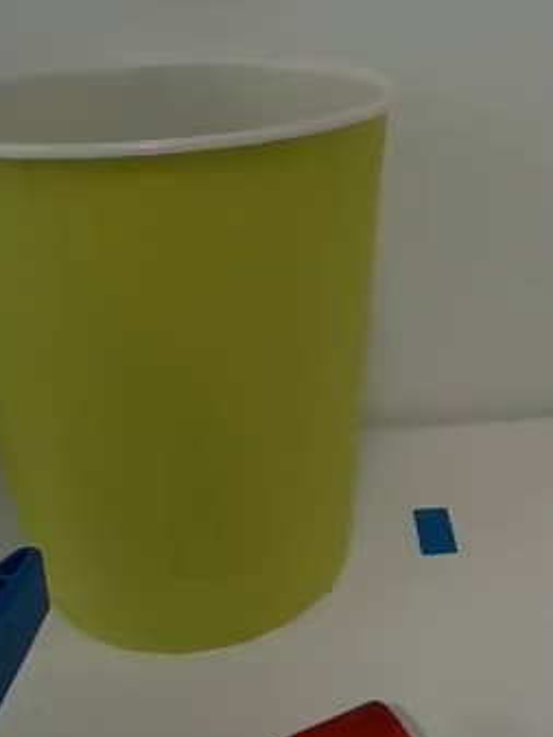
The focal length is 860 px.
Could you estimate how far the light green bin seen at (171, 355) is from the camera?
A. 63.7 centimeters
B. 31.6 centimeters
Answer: B
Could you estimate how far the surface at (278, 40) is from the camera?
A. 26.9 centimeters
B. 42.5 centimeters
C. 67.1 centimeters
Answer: B
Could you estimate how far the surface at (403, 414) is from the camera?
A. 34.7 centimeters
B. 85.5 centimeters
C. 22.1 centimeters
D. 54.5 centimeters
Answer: D
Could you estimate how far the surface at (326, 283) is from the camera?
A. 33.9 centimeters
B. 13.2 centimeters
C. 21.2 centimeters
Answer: A
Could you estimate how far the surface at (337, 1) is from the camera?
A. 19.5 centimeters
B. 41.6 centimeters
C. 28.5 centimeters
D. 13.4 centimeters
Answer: B
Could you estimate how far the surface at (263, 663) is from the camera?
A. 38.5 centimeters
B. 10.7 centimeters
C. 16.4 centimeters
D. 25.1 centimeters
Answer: A
